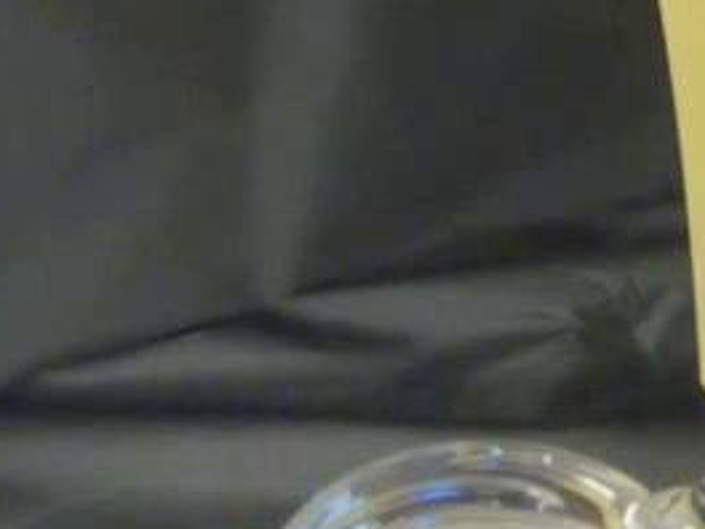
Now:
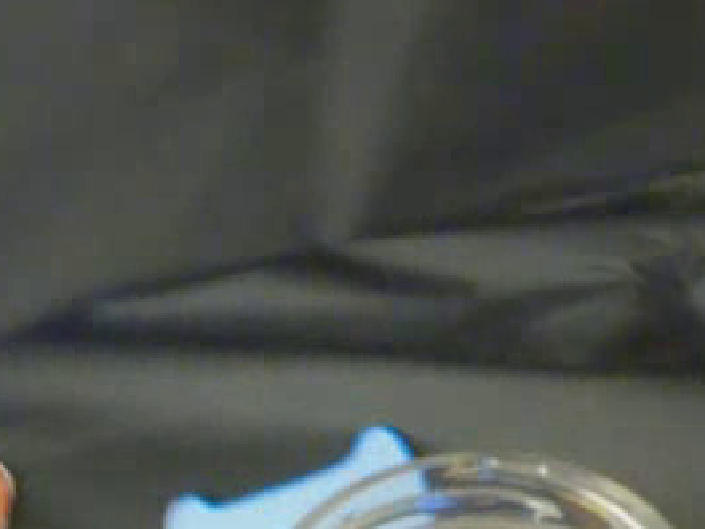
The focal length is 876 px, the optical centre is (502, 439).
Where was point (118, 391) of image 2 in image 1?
[68, 460]
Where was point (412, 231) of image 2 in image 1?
[350, 284]
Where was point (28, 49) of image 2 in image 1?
out of view
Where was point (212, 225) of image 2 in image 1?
[149, 288]
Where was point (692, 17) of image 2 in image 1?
[619, 50]
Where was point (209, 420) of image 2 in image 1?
[158, 492]
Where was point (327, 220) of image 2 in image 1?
[264, 277]
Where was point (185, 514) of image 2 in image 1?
out of view
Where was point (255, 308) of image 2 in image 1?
[197, 371]
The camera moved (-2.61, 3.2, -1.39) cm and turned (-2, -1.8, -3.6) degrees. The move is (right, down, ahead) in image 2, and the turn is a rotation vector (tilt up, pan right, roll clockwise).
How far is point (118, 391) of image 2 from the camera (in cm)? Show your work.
In image 1: (68, 460)
Lens distortion: too large to triangulate
Depth ≈ 106.1 cm
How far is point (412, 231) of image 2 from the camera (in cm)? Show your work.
In image 1: (350, 284)
Lens distortion: too large to triangulate
Depth ≈ 106.6 cm
